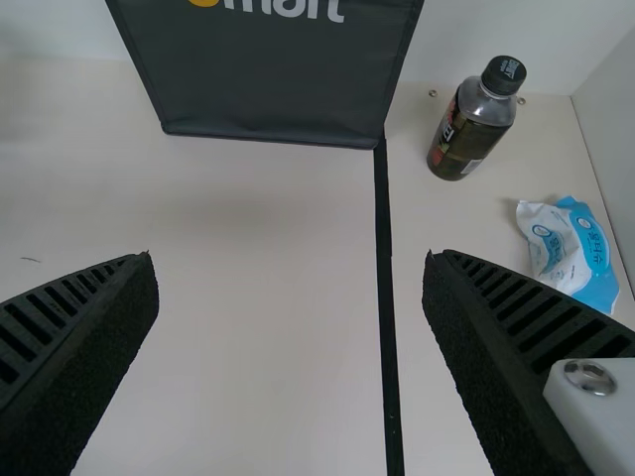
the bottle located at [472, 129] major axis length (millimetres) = 165
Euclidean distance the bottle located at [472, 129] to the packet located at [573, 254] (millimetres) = 175
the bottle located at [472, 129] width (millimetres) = 70
